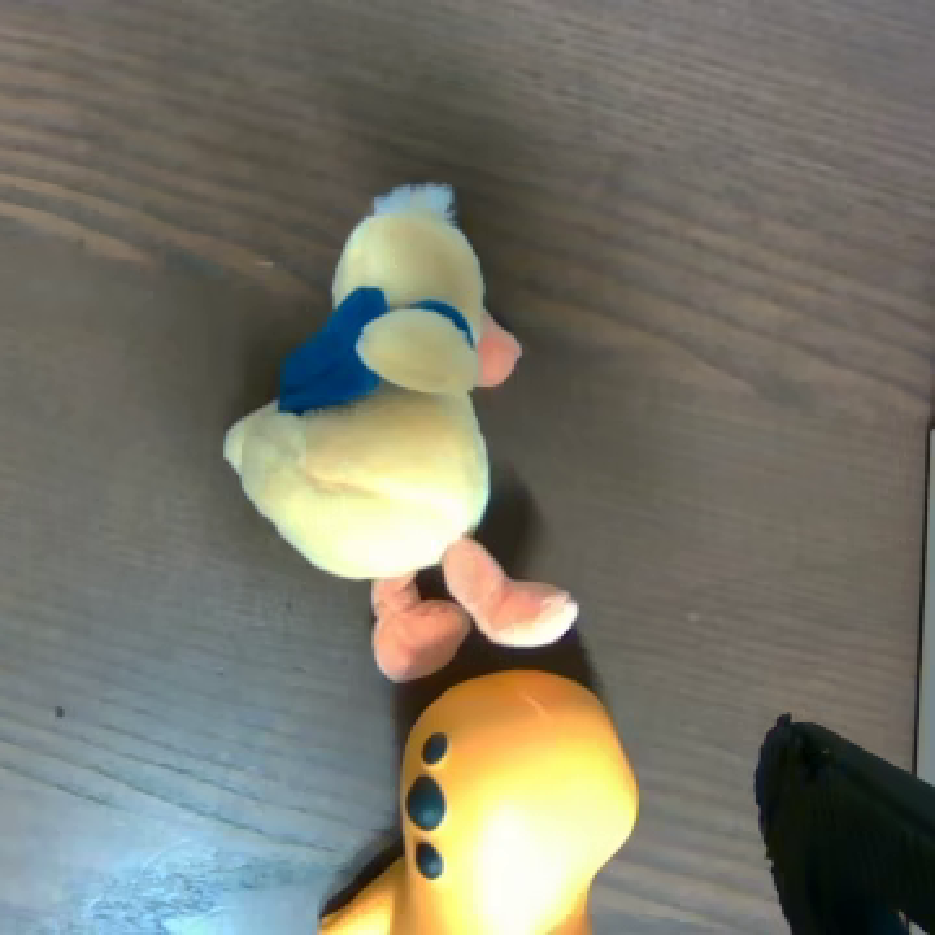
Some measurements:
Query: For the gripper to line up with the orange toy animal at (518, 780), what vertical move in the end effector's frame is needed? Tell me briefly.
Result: Go 9.7 centimetres down.
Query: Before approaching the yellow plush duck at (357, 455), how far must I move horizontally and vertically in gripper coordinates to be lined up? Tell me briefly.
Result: Move the gripper 0.1 centimetres right and 2.5 centimetres down.
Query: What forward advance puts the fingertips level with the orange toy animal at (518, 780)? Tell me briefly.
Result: I'd say 9.1 centimetres.
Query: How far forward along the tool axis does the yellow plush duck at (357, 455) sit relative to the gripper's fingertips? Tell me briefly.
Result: 13.5 centimetres or so.
